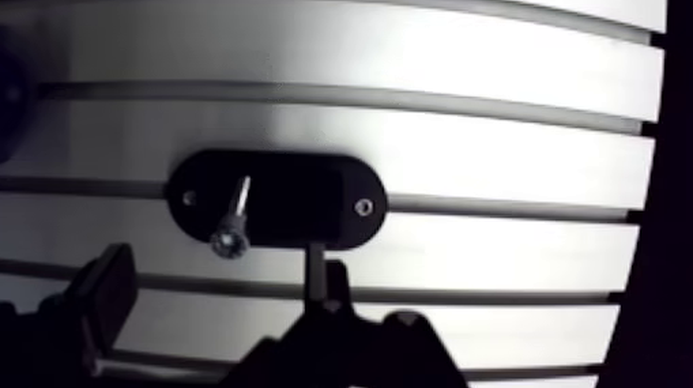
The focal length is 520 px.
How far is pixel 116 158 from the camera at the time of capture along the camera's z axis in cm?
24.2

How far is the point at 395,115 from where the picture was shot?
24.5 centimetres

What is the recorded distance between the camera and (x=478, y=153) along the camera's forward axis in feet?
0.82

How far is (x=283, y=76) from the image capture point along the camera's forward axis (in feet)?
0.78

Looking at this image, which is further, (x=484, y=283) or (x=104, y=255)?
(x=484, y=283)

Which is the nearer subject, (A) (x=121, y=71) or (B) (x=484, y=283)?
(A) (x=121, y=71)

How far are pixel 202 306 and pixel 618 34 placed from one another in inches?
10.59

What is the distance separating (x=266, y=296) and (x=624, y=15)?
242 millimetres

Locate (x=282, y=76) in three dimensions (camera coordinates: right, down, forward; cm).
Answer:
(-2.9, -5.4, 23.6)

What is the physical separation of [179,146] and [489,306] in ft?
0.60

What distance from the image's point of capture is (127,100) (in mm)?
236

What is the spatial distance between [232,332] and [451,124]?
0.16 meters

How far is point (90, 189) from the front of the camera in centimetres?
25.2

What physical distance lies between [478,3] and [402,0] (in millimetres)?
38

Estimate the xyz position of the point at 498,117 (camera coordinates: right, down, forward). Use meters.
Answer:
(0.076, -0.038, 0.250)

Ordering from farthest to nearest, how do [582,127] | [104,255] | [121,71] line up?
[582,127]
[121,71]
[104,255]

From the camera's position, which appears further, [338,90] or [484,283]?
[484,283]

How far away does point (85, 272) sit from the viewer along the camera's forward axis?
0.485 ft

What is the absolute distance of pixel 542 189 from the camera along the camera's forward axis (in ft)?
0.84

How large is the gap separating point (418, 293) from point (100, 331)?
17.8 centimetres

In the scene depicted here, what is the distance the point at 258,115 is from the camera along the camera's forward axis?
0.24 meters

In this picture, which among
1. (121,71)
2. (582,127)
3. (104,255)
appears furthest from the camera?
(582,127)

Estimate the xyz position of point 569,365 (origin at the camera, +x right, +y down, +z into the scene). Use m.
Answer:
(0.141, 0.106, 0.293)
